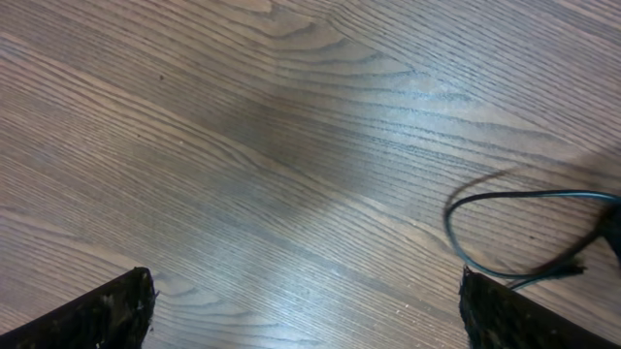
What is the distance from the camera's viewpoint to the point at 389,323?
32.2cm

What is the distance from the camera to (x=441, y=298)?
12.27 inches

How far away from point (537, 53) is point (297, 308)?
0.320m

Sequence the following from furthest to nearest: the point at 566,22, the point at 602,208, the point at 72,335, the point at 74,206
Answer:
the point at 74,206, the point at 602,208, the point at 566,22, the point at 72,335

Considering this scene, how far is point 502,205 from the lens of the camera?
11.33 inches

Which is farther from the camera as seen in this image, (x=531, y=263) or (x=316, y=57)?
(x=531, y=263)

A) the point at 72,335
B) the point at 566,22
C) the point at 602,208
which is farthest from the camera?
the point at 602,208

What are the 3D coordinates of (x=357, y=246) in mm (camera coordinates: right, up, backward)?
(45, -69, -306)

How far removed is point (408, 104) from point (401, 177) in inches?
2.60

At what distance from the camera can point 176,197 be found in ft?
1.011

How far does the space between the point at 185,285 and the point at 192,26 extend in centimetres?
25.3

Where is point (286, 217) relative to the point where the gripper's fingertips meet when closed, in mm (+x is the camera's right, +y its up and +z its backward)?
(-23, -7, -209)

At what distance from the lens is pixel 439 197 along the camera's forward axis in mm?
290

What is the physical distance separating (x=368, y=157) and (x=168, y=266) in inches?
9.12

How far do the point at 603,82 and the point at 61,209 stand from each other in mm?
516

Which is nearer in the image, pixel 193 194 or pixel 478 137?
pixel 478 137

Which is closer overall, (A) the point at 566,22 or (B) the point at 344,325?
(A) the point at 566,22

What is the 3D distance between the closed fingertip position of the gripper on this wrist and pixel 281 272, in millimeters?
233

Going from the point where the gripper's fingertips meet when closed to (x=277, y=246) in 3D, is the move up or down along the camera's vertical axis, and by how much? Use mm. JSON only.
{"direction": "down", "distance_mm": 37}

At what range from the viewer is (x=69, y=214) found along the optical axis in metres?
0.321

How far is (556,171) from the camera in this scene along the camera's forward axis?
27.8 cm

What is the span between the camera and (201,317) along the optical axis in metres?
0.336

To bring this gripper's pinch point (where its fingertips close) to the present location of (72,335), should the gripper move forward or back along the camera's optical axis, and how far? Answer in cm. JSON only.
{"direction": "back", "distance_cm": 3.2}

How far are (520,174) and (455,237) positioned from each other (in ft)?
0.264

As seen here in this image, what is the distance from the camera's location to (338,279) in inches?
12.39

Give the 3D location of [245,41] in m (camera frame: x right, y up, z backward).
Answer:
(-0.057, 0.116, -0.273)

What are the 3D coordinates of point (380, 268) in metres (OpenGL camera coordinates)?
(0.068, -0.091, -0.309)
